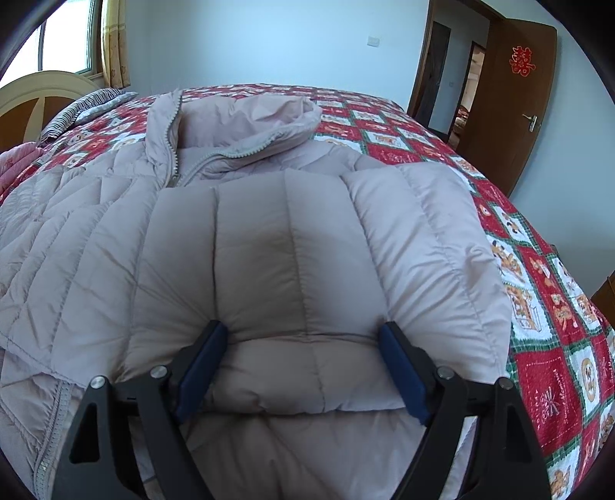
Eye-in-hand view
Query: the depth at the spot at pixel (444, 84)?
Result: 235.1 cm
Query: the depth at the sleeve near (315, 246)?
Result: 12.0 cm
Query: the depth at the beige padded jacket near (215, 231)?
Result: 12.4 cm
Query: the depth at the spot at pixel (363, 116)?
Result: 48.0 cm
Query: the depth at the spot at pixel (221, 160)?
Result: 18.5 cm
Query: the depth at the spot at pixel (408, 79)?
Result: 141.1 cm
